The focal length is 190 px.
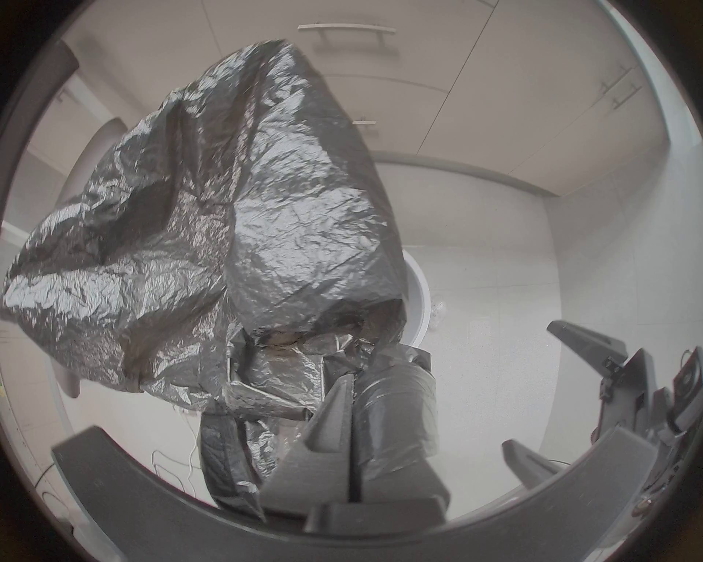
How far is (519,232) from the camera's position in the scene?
609mm

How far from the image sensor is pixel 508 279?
0.581 metres

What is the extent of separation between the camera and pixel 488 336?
0.554m

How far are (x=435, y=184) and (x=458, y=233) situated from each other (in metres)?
0.196

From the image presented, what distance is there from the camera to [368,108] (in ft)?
1.121

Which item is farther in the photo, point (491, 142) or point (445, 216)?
point (445, 216)

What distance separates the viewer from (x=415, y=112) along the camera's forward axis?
343 mm

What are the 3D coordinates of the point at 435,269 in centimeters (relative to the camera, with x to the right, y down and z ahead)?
(26.3, -3.7, 56.2)

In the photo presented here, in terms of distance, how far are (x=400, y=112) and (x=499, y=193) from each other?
22.68 inches

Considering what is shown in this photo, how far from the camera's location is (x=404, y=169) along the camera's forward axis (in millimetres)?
595

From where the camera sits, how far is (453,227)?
0.583m

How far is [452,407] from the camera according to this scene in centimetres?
51.7

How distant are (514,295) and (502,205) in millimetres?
365

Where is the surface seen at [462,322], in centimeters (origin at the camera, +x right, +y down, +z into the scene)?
(35.9, 13.4, 55.1)

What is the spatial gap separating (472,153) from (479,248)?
0.316 meters

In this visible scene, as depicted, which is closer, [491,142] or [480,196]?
[491,142]

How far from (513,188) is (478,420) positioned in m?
0.978

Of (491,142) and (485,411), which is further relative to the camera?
(485,411)

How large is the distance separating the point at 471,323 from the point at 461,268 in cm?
18.5

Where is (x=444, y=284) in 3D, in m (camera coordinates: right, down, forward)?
(0.294, 0.009, 0.559)

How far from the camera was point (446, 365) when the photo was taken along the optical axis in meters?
0.534
